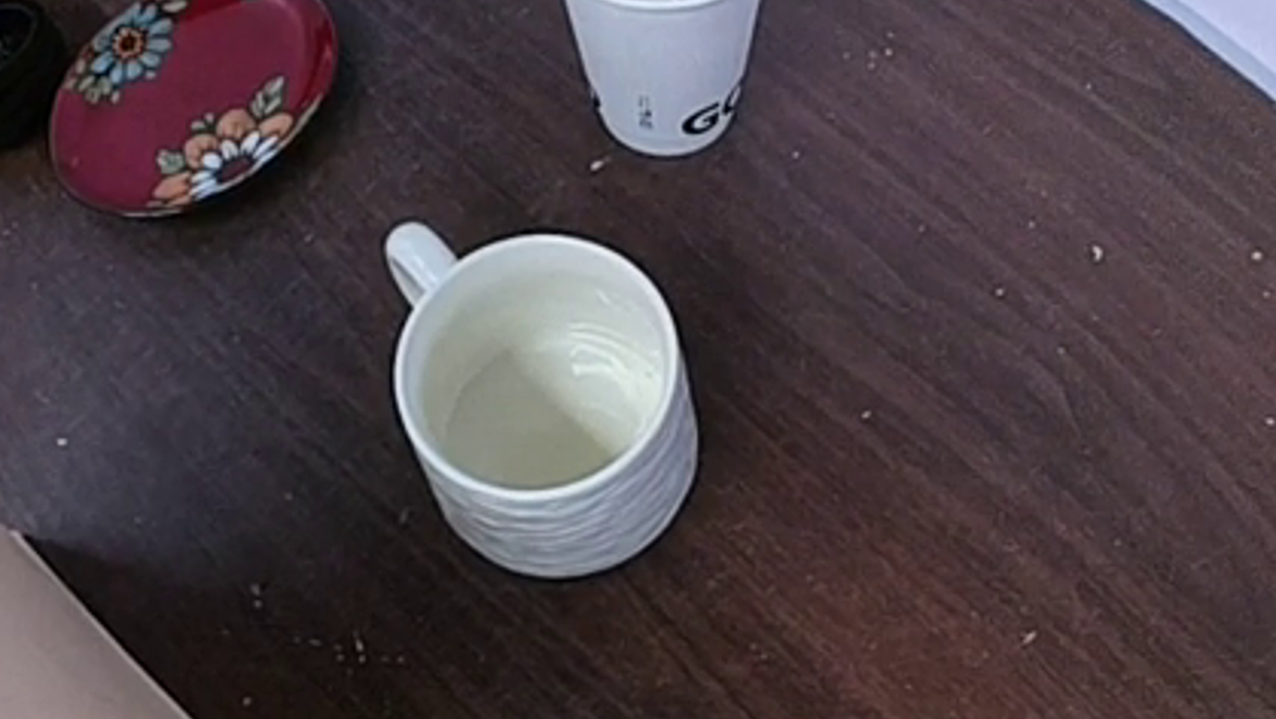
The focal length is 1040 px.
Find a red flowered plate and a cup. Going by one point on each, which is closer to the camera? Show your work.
Red flowered plate: at (205, 77), depth ≈ 48.4 cm
Cup: at (537, 367), depth ≈ 37.0 cm
Compare the depths: 37.0 < 48.4
Closer to the camera: cup
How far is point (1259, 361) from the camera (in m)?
0.372
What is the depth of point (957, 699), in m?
0.346
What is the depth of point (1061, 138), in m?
0.421
